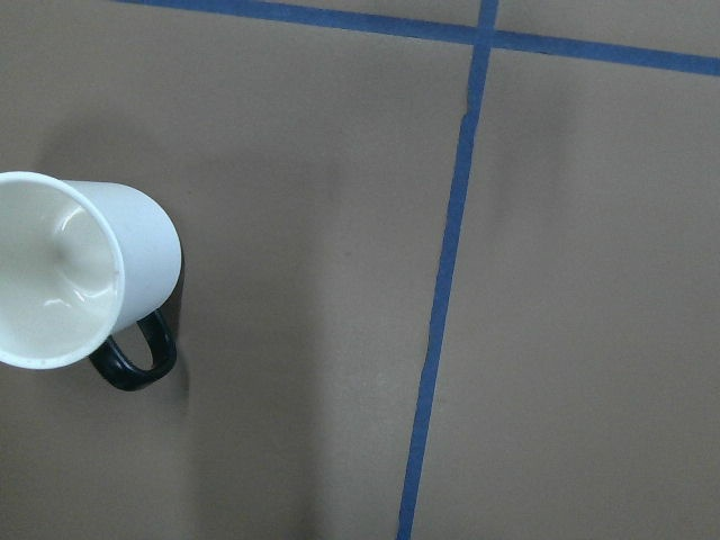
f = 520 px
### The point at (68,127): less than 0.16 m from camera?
No.

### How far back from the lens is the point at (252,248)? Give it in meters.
0.323 m.

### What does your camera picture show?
It shows a white mug with a black handle on a brownish-grey surface with blue lines across it.

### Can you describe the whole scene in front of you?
I see a plain brownish-grey surface marked with blue lines that cross near the top. A white mug with a black handle lies at the left, partly cut off by the edge of the view. The rest of the surface is empty apart from some soft shadows.

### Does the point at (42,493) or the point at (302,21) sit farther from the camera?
The point at (42,493).

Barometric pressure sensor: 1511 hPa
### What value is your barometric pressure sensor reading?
1511 hPa

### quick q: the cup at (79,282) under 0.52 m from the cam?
Yes.

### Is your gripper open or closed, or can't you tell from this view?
Can't tell; no gripper is visible.

